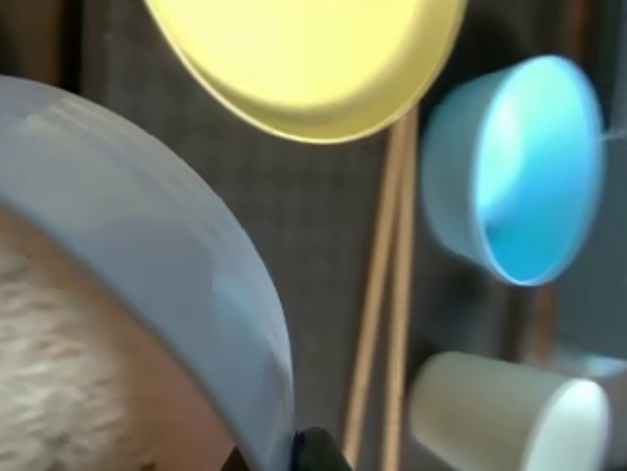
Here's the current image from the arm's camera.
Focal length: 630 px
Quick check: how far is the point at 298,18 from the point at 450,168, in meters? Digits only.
0.106

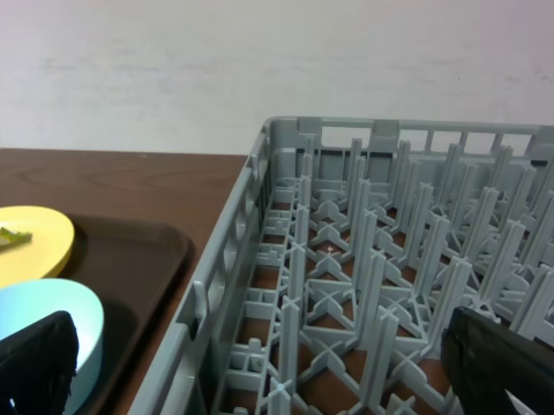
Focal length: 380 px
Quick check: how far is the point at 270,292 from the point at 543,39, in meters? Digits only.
0.501

